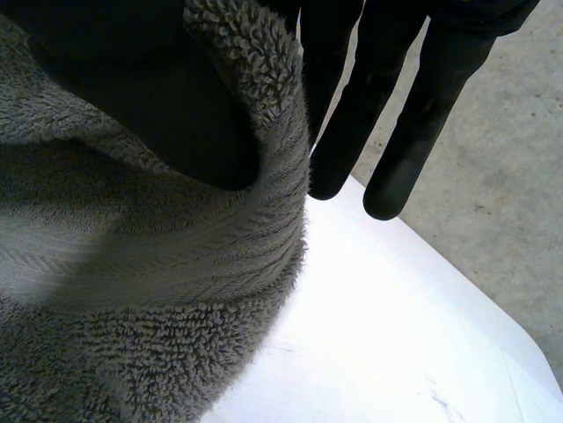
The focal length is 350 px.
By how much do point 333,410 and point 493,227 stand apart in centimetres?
51.3

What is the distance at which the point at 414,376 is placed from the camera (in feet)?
0.97

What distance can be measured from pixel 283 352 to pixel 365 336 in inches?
3.92

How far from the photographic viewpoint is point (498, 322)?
1.805 feet

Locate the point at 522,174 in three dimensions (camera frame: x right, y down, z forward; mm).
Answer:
(396, -55, 558)

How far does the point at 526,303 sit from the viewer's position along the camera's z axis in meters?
0.60

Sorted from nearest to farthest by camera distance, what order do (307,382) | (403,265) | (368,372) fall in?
(307,382), (368,372), (403,265)

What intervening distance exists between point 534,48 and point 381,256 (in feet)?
1.29

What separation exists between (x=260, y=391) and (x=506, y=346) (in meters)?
0.46

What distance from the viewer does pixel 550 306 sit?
1.941 feet

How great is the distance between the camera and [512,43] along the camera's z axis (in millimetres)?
520

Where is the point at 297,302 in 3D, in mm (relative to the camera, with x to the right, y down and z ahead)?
(15, 75, 276)

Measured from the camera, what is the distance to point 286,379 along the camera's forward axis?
216 millimetres

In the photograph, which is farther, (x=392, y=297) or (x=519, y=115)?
(x=519, y=115)

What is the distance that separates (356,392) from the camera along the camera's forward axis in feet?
0.80

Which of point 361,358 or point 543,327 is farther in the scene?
point 543,327

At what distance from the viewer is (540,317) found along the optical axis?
60.2cm

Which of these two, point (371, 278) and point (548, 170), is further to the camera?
point (548, 170)

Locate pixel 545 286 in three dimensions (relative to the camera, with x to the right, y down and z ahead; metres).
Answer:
(0.457, 0.133, 0.586)

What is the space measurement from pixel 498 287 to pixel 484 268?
0.04 meters

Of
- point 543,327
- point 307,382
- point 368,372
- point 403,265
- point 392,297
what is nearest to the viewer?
point 307,382

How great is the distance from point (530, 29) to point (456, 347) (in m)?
0.47

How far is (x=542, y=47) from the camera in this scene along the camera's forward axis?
508mm
